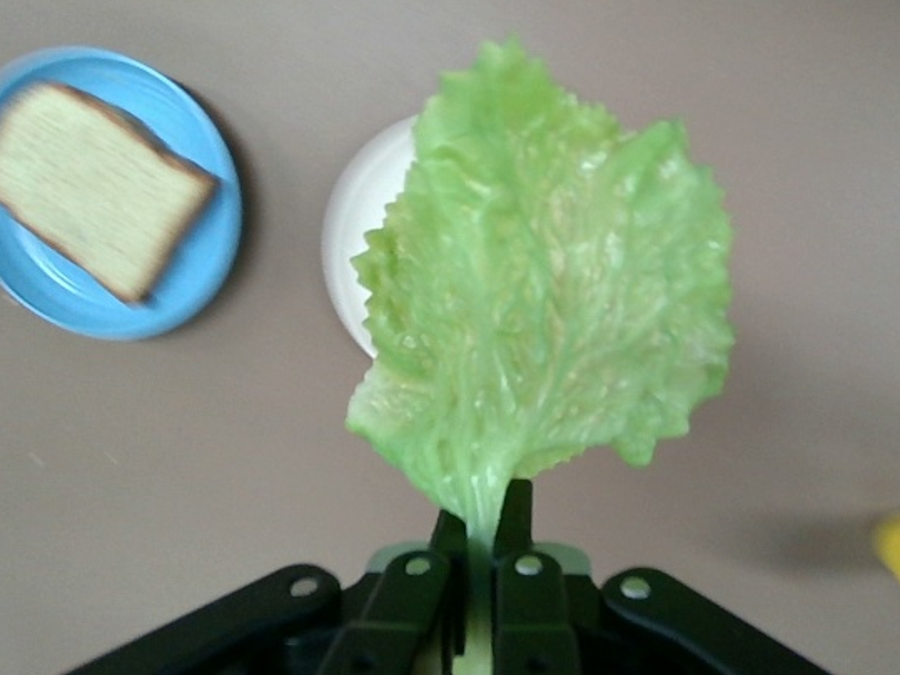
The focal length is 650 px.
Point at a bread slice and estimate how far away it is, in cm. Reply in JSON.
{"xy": [87, 177], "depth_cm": 43.6}
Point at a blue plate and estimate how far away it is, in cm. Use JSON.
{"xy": [35, 273], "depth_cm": 46.8}
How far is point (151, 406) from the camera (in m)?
0.51
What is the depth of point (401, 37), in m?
0.45
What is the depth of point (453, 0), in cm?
44.1
